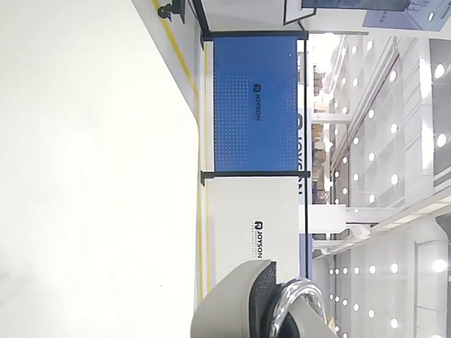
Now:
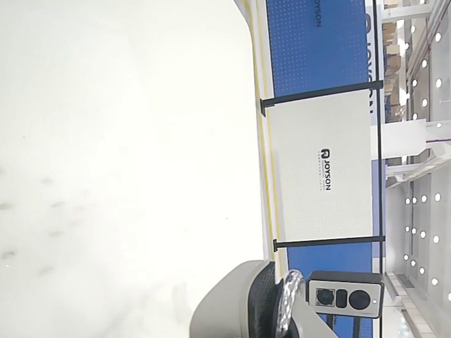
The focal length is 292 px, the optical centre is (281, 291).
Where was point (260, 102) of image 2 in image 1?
[200, 173]
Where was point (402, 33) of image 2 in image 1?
[328, 133]
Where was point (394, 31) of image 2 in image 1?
[321, 131]
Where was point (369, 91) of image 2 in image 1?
[298, 178]
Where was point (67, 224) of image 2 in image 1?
[9, 294]
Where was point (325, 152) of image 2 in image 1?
[258, 223]
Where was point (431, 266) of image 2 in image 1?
[353, 331]
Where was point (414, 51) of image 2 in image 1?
[337, 149]
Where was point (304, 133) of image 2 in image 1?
[240, 205]
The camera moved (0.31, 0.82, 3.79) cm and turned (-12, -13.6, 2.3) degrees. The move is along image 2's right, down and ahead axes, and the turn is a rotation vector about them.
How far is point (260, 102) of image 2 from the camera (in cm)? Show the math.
Same point in image 1: (200, 173)
Lens distortion: too large to triangulate
Depth by eye ≈ 277.9 cm
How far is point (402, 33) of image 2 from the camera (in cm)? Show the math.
Same point in image 1: (328, 133)
Lens distortion: too large to triangulate
Depth by eye ≈ 722.1 cm
